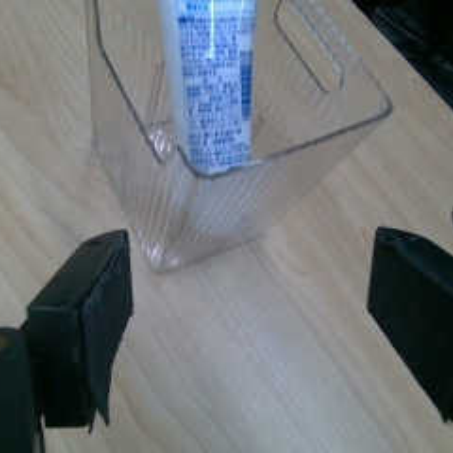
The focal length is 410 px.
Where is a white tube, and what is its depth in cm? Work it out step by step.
Position in the image: (206, 25)
Opposite edges: (170, 86), (250, 86)
Size in pixels = 250 - 170 = 80 px
True size ≈ 3.8 cm
Distance from the camera = focal length × true size / size in pixels = 410 × 3.8 / 80 = 19.5 cm
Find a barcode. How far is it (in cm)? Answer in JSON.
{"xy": [244, 55], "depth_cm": 19.1}
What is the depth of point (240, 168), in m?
0.142
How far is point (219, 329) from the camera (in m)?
0.223
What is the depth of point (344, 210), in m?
0.286
